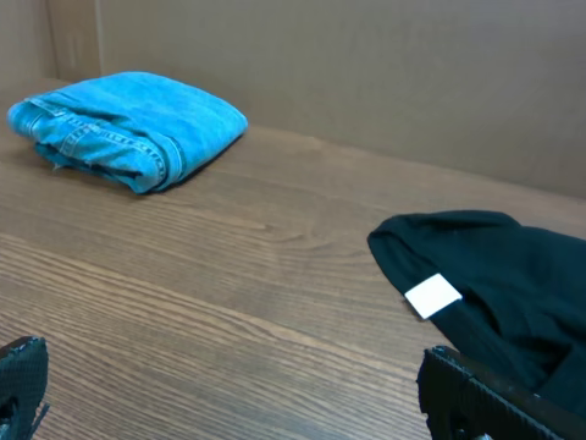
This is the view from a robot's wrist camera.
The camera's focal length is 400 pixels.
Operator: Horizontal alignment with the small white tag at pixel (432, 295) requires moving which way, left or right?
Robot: Right
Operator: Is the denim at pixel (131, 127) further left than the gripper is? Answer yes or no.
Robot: Yes
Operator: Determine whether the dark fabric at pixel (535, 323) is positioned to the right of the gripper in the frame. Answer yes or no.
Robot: Yes
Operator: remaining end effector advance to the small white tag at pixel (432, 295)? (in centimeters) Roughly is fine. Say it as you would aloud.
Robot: Twenty centimetres
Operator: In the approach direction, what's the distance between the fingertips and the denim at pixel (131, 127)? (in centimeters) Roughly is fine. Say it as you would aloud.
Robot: Thirty-five centimetres
